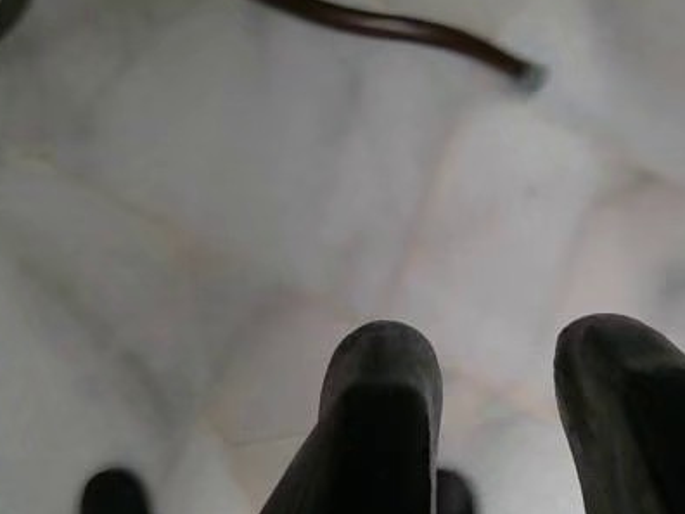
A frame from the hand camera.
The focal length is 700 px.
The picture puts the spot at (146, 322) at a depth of 67.3 centimetres.
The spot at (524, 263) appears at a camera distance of 64.6 centimetres.
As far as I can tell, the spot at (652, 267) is 63.3 centimetres from the camera.
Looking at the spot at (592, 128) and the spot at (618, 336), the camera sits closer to the spot at (618, 336).
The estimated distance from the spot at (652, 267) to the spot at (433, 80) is 27.6 centimetres.
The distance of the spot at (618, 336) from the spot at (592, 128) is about 62.9 centimetres.
